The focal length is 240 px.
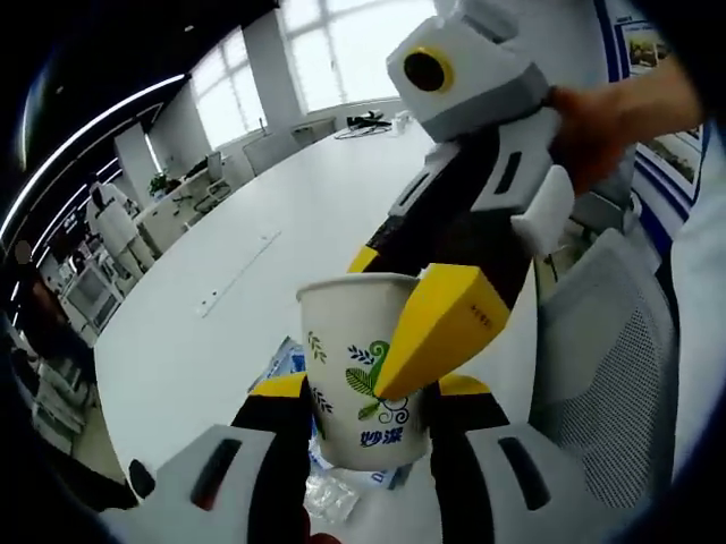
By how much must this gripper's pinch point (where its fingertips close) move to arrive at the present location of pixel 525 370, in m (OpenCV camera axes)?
(0.194, 0.072, 0.106)

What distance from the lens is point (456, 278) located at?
6.4 cm

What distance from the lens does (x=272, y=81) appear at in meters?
2.043

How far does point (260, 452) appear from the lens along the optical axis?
47 mm

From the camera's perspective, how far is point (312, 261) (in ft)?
1.502

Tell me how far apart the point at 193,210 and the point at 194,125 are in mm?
2187

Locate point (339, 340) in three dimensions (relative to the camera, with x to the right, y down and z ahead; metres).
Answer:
(-0.011, 0.026, 0.087)

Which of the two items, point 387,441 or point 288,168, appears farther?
point 288,168

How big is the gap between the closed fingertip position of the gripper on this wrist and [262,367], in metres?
0.252

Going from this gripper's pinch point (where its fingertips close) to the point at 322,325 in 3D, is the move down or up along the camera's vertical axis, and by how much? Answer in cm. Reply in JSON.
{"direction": "up", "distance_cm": 2.9}

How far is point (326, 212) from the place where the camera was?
1.962ft

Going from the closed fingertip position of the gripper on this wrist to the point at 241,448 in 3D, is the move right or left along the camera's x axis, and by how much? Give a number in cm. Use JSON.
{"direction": "left", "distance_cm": 3.5}

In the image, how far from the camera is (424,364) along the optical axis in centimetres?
6.8

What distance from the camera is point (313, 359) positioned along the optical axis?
0.304 ft

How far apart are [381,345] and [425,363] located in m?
0.022

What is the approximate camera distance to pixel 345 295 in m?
0.090

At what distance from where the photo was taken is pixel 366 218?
0.537 metres

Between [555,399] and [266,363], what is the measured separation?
389 millimetres

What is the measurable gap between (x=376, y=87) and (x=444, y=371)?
2666 mm

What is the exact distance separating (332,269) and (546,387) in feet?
1.273

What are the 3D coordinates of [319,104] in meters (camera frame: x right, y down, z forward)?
(-0.589, -1.921, 2.240)

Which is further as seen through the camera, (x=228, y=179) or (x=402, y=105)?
(x=228, y=179)

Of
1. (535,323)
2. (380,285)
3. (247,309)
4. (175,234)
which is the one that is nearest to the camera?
(380,285)

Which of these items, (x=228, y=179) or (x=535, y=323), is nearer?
(x=535, y=323)

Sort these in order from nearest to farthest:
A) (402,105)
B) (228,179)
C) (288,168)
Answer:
(288,168) → (402,105) → (228,179)

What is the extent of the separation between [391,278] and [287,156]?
1872 mm

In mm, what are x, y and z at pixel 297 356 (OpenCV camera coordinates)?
(-84, 100, 257)
